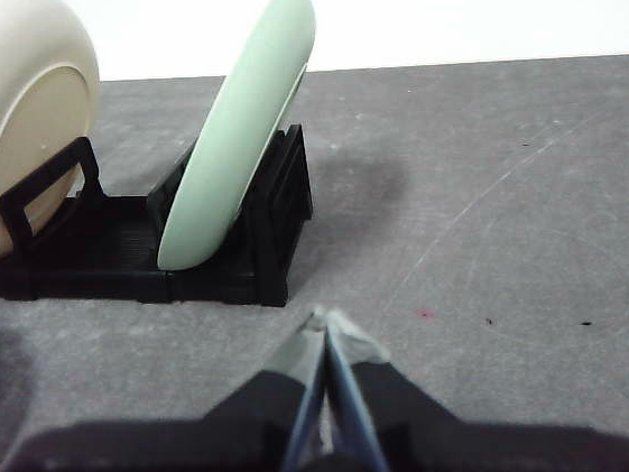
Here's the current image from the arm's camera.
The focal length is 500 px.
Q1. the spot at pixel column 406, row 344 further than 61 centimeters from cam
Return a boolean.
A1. False

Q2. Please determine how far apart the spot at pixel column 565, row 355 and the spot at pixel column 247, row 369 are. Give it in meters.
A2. Roughly 0.171 meters.

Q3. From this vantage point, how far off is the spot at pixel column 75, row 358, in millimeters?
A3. Roughly 306 millimeters.

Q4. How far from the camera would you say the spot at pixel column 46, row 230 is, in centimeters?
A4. Roughly 37.4 centimeters.

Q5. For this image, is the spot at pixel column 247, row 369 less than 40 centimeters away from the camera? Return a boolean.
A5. True

